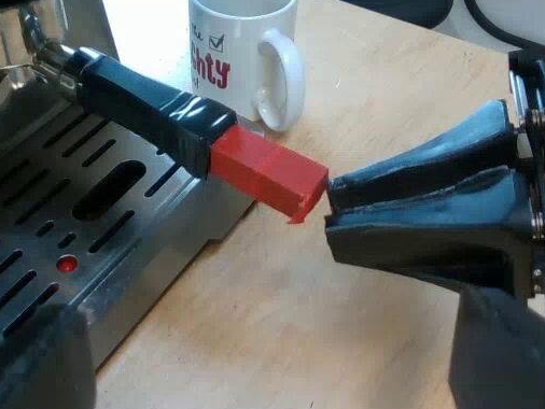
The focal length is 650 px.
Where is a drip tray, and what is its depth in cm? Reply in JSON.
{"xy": [9, 249], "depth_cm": 35.2}
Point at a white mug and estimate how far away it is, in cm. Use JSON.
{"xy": [243, 33], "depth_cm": 45.6}
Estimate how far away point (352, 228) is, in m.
0.24
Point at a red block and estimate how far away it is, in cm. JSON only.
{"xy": [267, 171], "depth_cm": 25.6}
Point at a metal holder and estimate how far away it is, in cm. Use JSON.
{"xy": [9, 39], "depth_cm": 28.7}
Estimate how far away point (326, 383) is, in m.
0.37
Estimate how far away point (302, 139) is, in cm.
50.9
